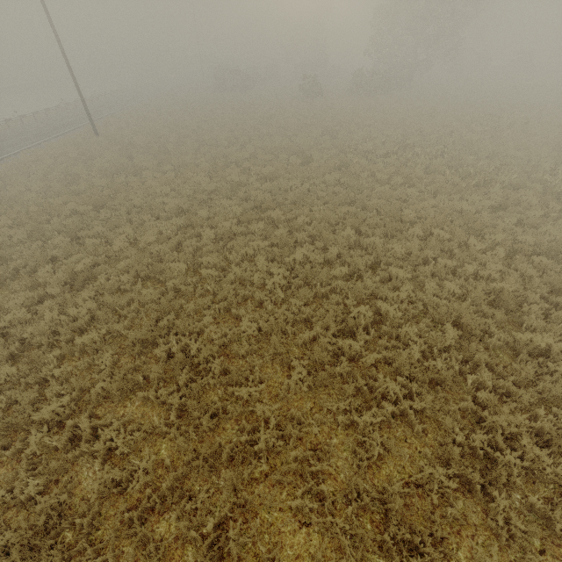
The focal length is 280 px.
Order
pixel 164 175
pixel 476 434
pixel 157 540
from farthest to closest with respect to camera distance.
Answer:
pixel 164 175, pixel 476 434, pixel 157 540

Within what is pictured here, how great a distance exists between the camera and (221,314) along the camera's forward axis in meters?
8.22

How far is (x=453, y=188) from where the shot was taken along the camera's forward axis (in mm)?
12859

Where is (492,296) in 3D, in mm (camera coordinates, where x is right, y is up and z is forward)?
(5599, -407, 7449)

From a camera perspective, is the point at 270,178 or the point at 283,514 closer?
the point at 283,514

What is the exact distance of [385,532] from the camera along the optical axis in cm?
447

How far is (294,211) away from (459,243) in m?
6.44

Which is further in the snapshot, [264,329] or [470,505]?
[264,329]

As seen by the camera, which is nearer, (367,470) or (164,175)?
(367,470)

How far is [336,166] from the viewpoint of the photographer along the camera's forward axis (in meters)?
16.2

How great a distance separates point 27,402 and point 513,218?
634 inches

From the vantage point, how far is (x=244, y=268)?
9438 mm

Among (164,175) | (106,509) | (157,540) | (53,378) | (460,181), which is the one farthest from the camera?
(164,175)

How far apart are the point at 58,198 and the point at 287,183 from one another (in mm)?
11986

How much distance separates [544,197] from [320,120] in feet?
60.9

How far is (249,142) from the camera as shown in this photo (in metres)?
21.5

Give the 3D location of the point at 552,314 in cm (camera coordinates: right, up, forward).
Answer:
(682, -85, 705)

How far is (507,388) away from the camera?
6.01m

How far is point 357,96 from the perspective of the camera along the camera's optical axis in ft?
111

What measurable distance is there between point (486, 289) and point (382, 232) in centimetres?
387

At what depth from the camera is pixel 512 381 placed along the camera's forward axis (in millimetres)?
6297

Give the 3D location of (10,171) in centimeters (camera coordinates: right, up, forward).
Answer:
(-1781, 721, 1853)
